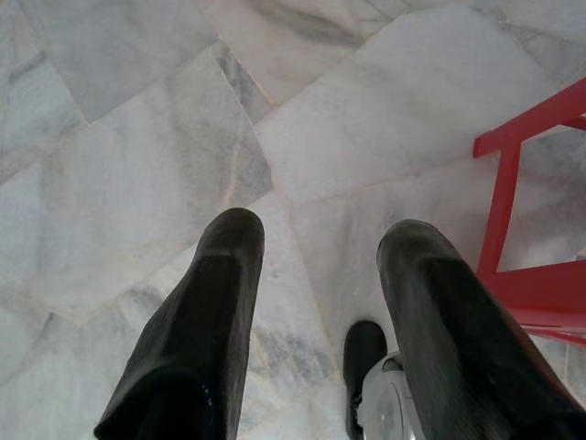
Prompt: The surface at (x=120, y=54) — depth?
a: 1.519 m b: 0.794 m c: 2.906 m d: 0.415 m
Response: b: 0.794 m

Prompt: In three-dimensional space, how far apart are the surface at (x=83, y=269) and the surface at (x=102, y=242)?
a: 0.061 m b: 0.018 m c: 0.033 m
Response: a: 0.061 m

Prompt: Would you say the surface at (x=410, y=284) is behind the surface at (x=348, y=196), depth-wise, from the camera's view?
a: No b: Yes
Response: a: No

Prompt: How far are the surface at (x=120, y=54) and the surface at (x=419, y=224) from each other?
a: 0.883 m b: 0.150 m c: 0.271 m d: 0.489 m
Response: a: 0.883 m

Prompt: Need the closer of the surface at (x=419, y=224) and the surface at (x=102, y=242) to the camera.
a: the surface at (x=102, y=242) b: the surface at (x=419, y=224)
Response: b: the surface at (x=419, y=224)

